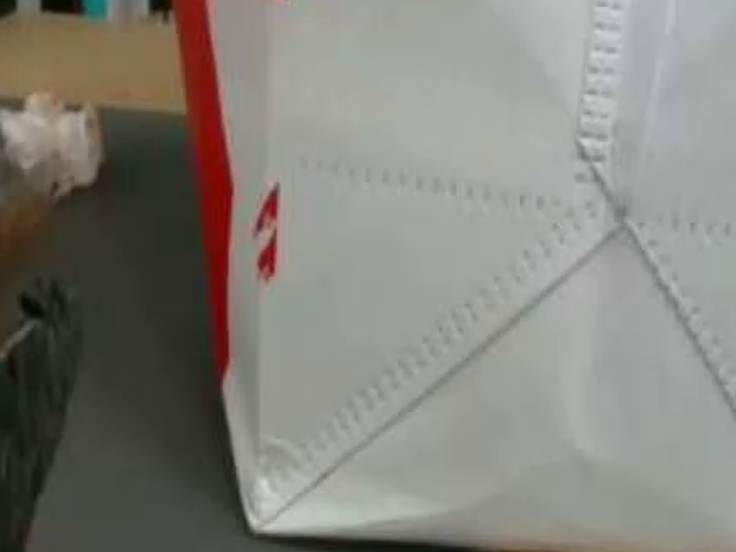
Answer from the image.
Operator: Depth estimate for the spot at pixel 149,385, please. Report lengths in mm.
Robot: About 343 mm from the camera.
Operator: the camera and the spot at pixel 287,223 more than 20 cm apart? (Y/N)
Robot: Y
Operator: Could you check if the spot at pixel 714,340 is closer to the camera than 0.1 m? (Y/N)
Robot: N
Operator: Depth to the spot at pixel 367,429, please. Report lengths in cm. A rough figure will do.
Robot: Roughly 26 cm.
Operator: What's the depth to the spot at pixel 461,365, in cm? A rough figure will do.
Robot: It's about 25 cm away.
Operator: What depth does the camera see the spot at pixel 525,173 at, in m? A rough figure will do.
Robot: Its depth is about 0.23 m.
